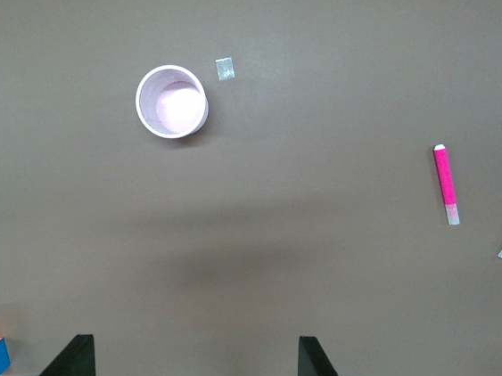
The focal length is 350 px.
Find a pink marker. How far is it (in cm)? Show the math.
Position in the image: (441, 156)
Opposite edges: (438, 144), (455, 225)
Size in the image = √((455 - 438)² + (225 - 144)²) = 83 px
Actual size ≈ 13.6 cm
Distance = focal length × actual size / size in the image = 350 × 13.6 / 83 = 57.3 cm
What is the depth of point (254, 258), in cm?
58.3
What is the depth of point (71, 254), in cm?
59.4
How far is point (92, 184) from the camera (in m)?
0.565
